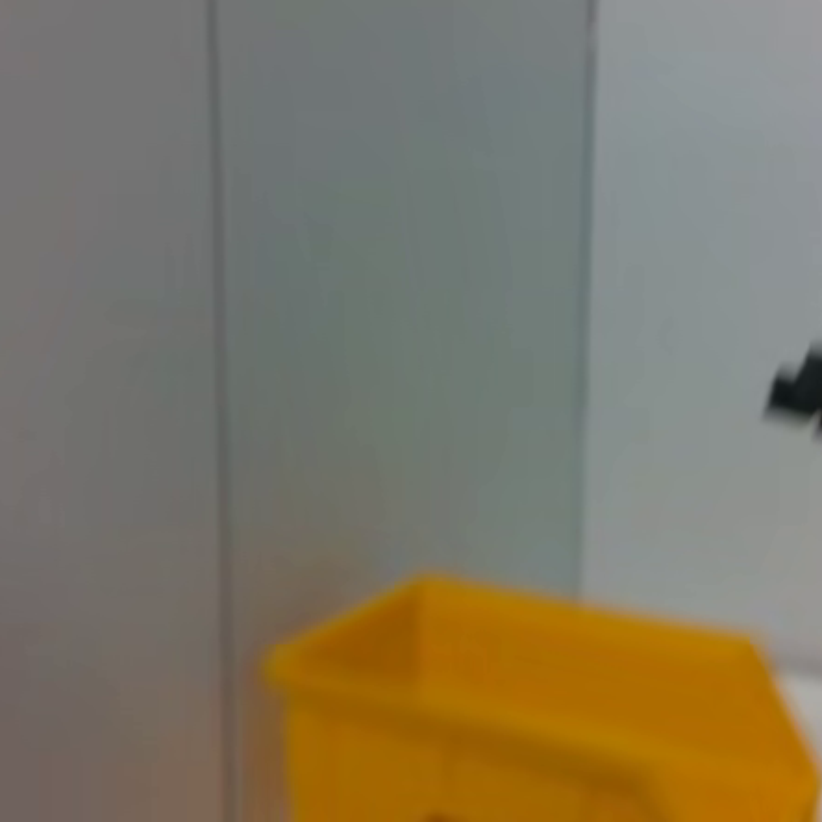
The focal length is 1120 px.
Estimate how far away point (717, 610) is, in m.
0.87
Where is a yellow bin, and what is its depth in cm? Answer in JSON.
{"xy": [495, 721], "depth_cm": 45.3}
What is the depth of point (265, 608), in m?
0.57
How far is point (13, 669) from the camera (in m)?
0.43
